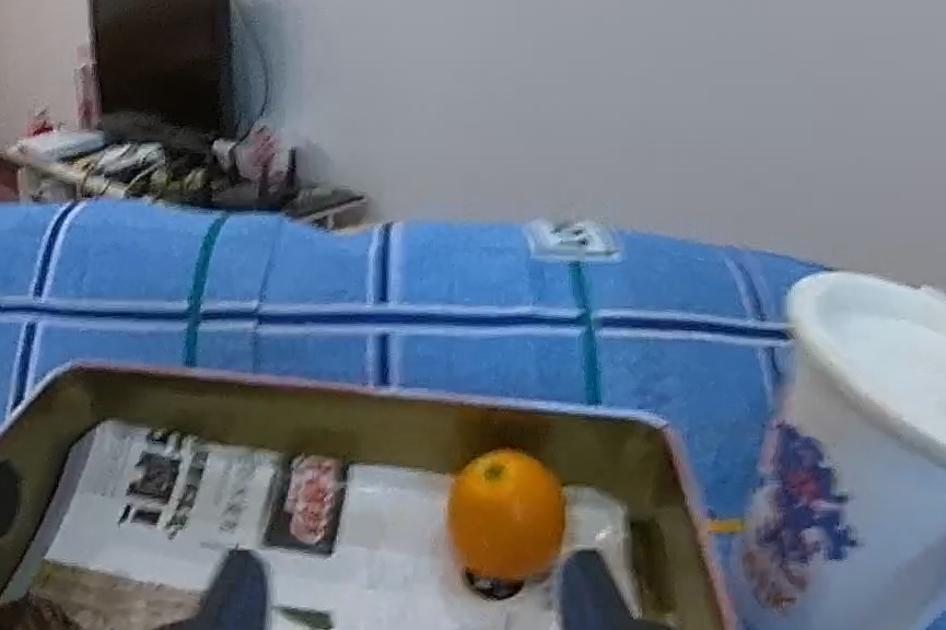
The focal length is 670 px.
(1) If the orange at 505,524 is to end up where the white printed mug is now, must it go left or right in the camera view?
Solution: Right
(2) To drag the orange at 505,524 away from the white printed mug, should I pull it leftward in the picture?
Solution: Yes
